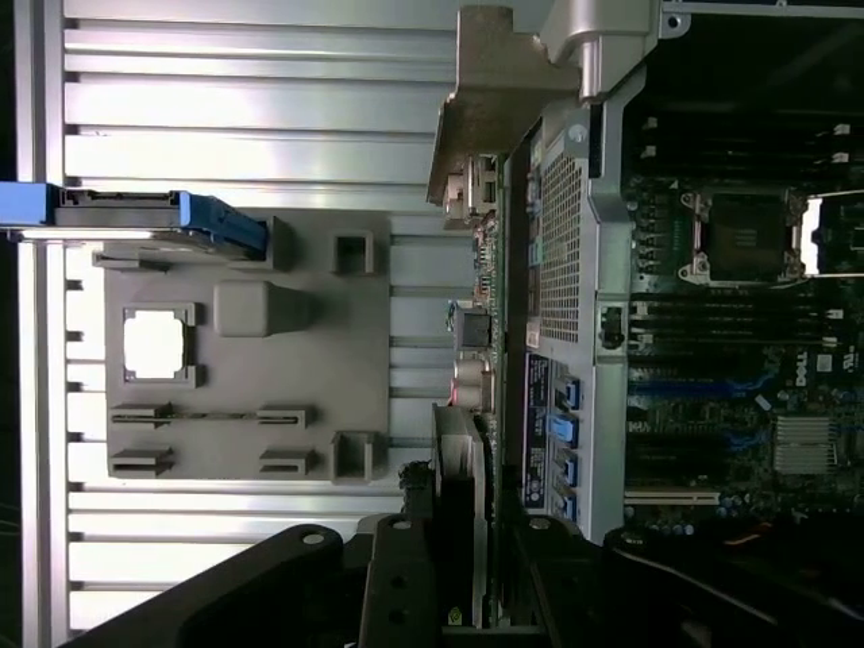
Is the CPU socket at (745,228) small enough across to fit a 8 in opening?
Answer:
Yes
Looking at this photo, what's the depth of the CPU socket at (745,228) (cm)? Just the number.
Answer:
39.8
